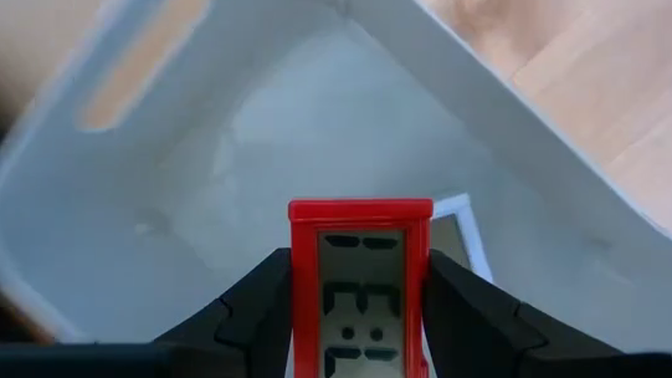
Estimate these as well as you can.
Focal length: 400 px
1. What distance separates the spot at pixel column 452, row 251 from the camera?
0.170 m
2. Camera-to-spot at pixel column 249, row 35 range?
0.176 m
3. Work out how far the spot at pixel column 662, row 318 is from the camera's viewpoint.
0.184 m
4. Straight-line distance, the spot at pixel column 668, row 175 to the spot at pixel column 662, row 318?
0.064 m
